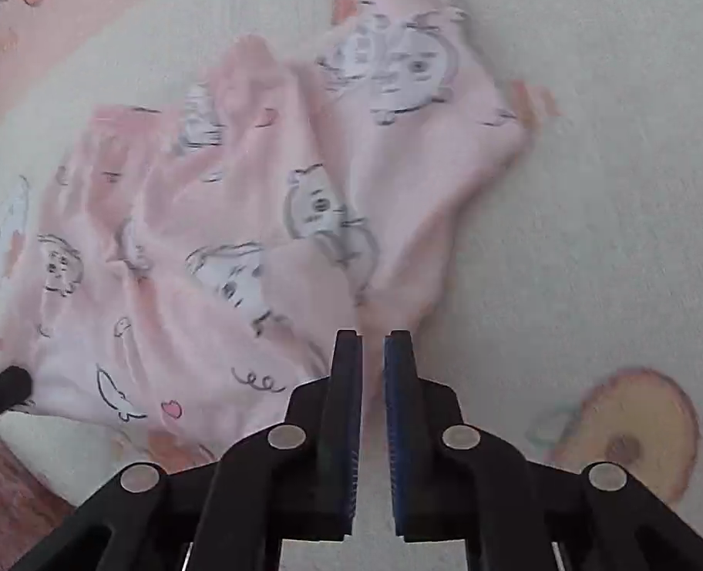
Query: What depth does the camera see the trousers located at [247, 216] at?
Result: about 15.4 cm
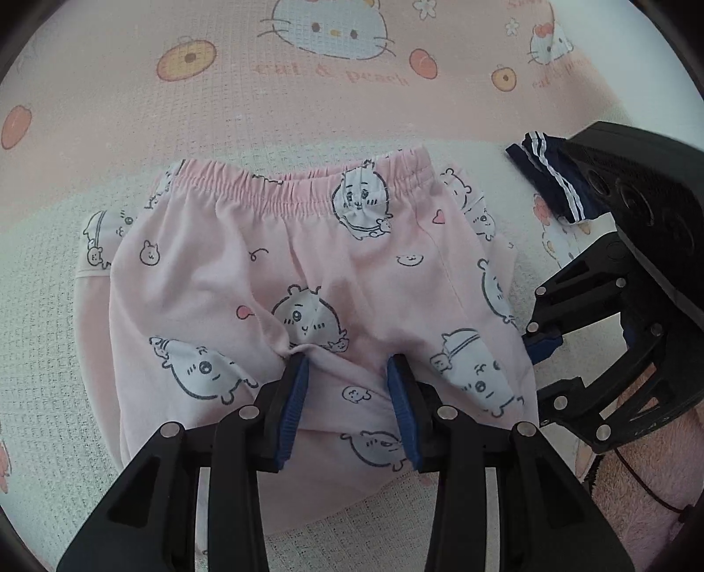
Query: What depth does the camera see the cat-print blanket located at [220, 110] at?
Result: about 16.5 cm
